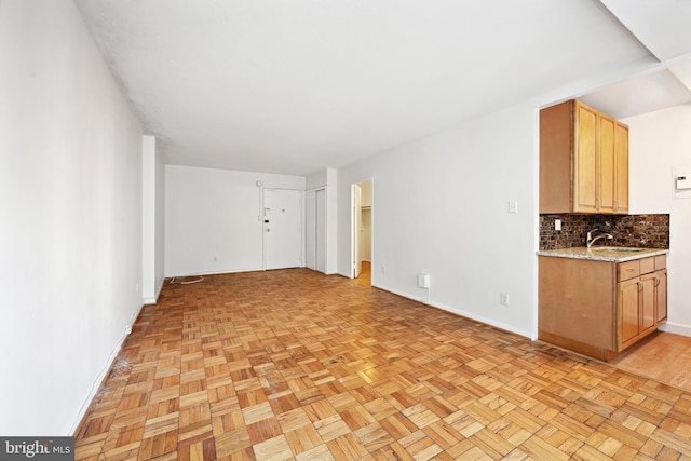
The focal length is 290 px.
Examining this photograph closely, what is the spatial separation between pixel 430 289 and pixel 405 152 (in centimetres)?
194

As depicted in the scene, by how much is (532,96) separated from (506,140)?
0.42m

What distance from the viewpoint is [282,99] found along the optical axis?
2650 millimetres

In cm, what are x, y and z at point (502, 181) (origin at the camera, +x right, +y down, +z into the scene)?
(158, -49, 288)

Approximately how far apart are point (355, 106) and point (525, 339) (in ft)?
8.94

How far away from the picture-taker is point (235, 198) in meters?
6.08

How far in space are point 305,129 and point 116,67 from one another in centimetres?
180

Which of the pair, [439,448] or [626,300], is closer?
[439,448]

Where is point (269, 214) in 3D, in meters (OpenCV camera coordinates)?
(-1.71, -0.36, 6.44)

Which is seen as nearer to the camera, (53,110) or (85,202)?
(53,110)

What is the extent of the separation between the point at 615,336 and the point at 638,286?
59cm

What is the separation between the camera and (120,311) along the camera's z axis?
2492 millimetres

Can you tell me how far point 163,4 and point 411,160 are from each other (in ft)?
10.2

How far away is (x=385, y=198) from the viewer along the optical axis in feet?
14.8

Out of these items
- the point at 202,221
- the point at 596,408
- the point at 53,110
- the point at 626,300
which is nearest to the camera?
the point at 53,110

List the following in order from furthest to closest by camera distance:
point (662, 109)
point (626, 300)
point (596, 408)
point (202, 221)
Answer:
point (202, 221), point (662, 109), point (626, 300), point (596, 408)

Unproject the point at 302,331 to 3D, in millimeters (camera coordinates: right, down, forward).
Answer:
(-422, 1005, 2834)

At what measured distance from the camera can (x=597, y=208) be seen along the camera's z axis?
2.72 metres

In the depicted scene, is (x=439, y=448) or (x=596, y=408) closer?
(x=439, y=448)

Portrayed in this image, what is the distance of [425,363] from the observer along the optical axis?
2.19 m

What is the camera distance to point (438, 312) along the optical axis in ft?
11.3

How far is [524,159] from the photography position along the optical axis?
8.87ft

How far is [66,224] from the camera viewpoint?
4.64ft
